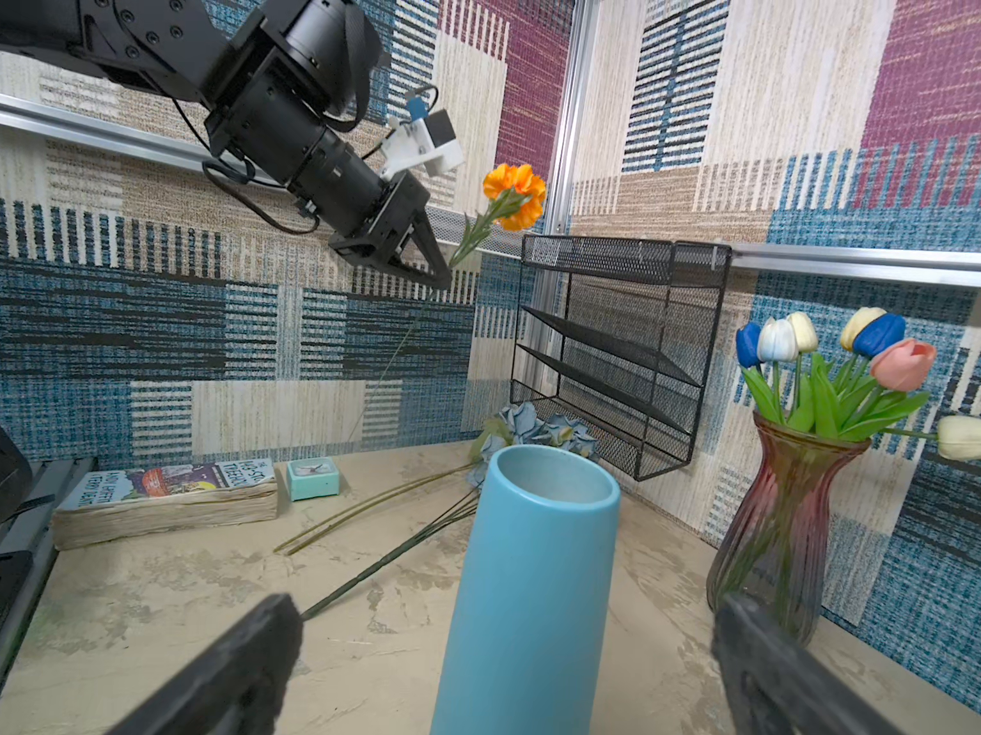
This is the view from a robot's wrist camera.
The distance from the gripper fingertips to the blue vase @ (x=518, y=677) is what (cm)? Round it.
Around 15 cm to the blue vase.
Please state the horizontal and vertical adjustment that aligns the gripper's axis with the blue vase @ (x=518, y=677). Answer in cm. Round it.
It's 1 cm right and 13 cm down.
